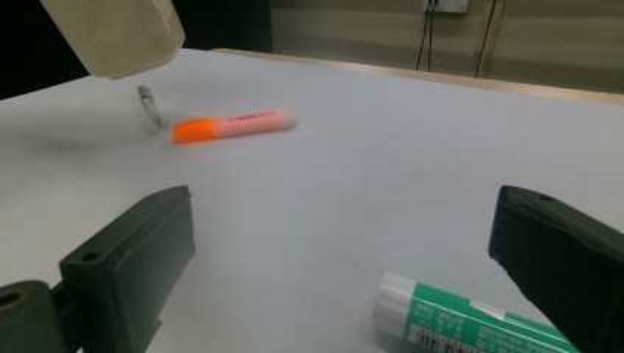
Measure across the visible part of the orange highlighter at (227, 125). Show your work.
Real size: about 11.7 cm
Opposite edges: (172, 133), (293, 117)
Size in the image = sqrt((293 - 172)^2 + (133 - 117)^2) = 122 px
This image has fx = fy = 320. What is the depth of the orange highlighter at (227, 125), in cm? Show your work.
Depth = focal length * real size / size in the image = 320 * 11.7 / 122 = 30.7 cm
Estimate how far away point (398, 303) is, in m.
0.132
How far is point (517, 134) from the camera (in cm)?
28.6
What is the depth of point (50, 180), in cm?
26.9
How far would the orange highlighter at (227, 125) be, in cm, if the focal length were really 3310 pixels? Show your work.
Depth = focal length * real size / size in the image = 3310 * 11.7 / 122 = 317.4 cm
